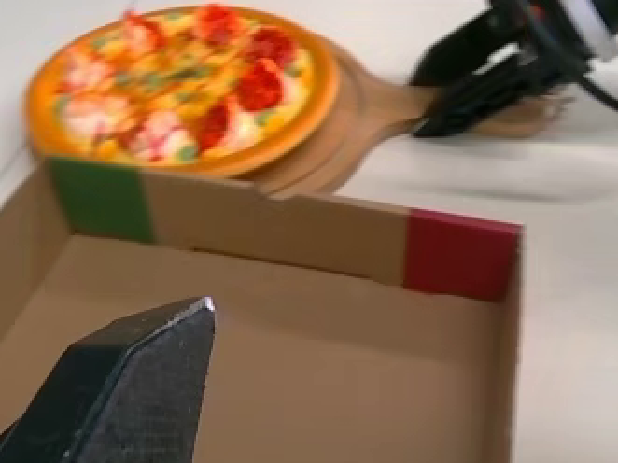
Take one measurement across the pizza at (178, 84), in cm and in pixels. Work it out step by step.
Real size: about 15.8 cm
Edge pixels: (42, 71), (332, 99)
Apparent size = sqrt((332 - 42)^2 + (99 - 71)^2) = 291 px
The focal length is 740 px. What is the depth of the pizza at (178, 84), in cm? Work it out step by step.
Distance = focal length * real size / apparent size = 740 * 15.8 / 291 = 40.2 cm
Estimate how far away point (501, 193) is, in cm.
38.1
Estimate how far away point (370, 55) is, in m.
0.460
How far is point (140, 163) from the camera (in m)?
0.350
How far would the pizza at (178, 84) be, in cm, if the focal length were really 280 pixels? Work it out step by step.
Distance = focal length * real size / apparent size = 280 * 15.8 / 291 = 15.2 cm
